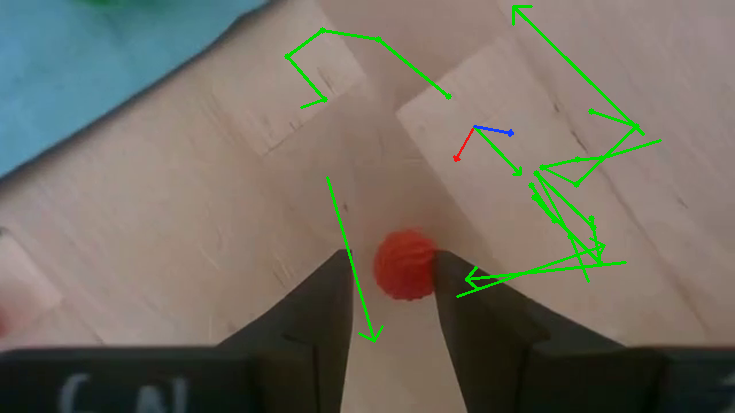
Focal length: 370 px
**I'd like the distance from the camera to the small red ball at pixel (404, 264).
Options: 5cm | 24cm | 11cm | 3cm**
11cm

